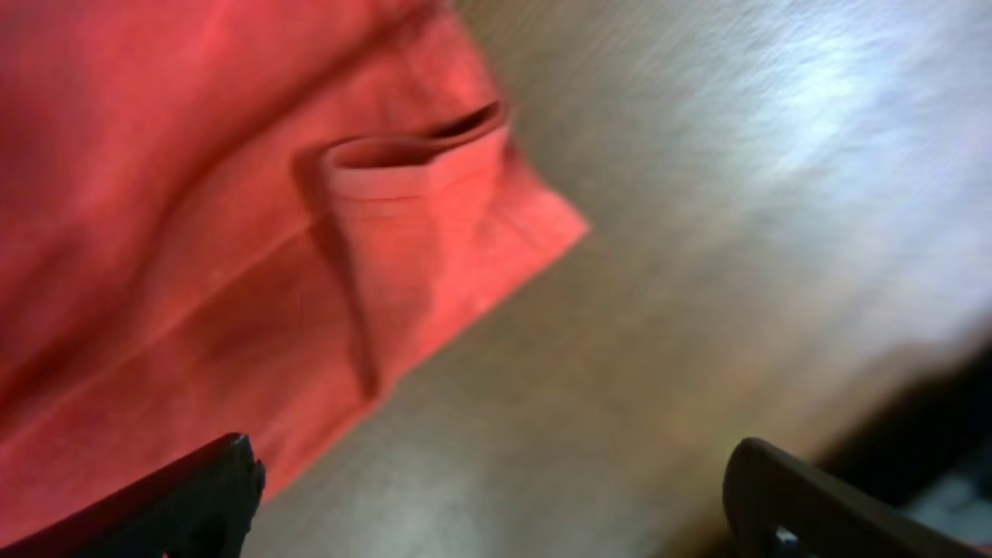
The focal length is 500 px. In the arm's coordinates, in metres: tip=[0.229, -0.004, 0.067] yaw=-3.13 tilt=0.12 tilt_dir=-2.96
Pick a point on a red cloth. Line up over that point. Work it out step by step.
Red cloth: at (281, 210)
Where the gripper would land: (467, 303)
Offset right in the image ≈ -0.049 m
Offset up in the image ≈ 0.034 m
Image right, in the arm's axes = (cos(yaw), sin(yaw)) = (cos(-3.13), sin(-3.13)) = (-1.000, -0.012)
Image up, in the arm's axes = (-sin(yaw), cos(yaw)) = (0.012, -1.000)
Move = offset right · image right + offset up · image up = -0.049 · (-1.000, -0.012) + 0.034 · (0.012, -1.000) = (0.049, -0.033) m
Target = tip + move = (0.229, -0.004) + (0.049, -0.033) = (0.278, -0.037) m
Distance to move = √(0.049² + (-0.033)²) = 0.059 m
Lined up already (within 0.02 m)? 0.059 ≥ 0.02, so no
